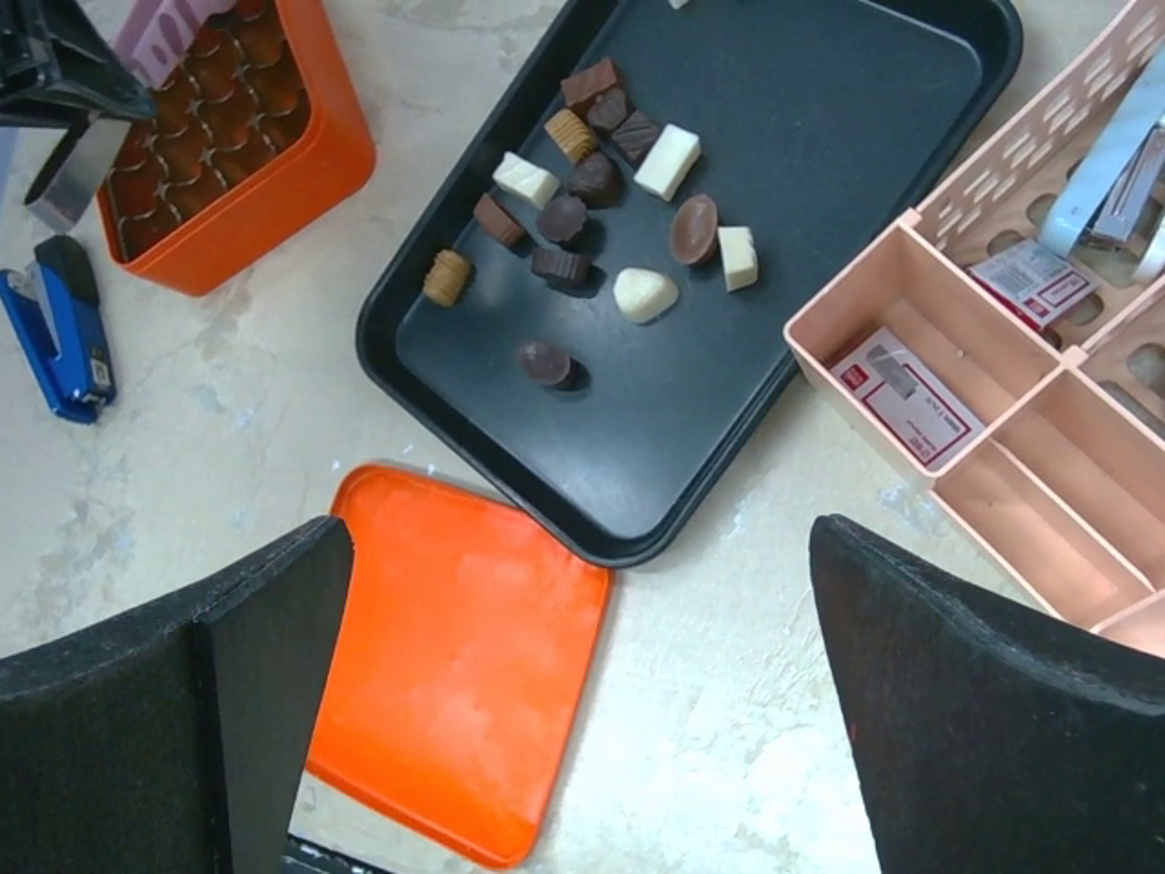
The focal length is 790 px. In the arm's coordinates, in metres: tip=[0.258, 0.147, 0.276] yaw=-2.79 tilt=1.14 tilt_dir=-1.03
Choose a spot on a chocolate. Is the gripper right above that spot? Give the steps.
Chocolate: pixel (692, 235)
Where the gripper would land: (787, 582)
Error right in the picture ≈ -0.035 m
Error up in the picture ≈ 0.180 m
Picture right, in the arm's axes = (cos(yaw), sin(yaw)) = (cos(-2.79), sin(-2.79)) = (-0.939, -0.344)
Picture up, in the arm's axes = (-sin(yaw), cos(yaw)) = (0.344, -0.939)
Move = error right × picture right + error up × picture up = -0.035 × (-0.939, -0.344) + 0.180 × (0.344, -0.939) = (0.095, -0.157) m
New position = tip + move = (0.258, 0.147) + (0.095, -0.157) = (0.353, -0.010) m
Distance to move = √(0.095² + (-0.157)²) = 0.184 m
Lined up (within 0.02 m)? 0.184 ≥ 0.02, so no
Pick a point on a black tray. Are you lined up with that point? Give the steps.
Black tray: pixel (830, 91)
Where the gripper would land: (787, 582)
Error right in the picture ≈ 0.039 m
Error up in the picture ≈ 0.257 m
Picture right, in the arm's axes = (cos(yaw), sin(yaw)) = (cos(-2.79), sin(-2.79)) = (-0.939, -0.344)
Picture up, in the arm's axes = (-sin(yaw), cos(yaw)) = (0.344, -0.939)
Move = error right × picture right + error up × picture up = 0.039 × (-0.939, -0.344) + 0.257 × (0.344, -0.939) = (0.052, -0.255) m
New position = tip + move = (0.258, 0.147) + (0.052, -0.255) = (0.310, -0.108) m
Distance to move = √(0.052² + (-0.255)²) = 0.260 m
Lined up (within 0.02 m)? 0.260 ≥ 0.02, so no
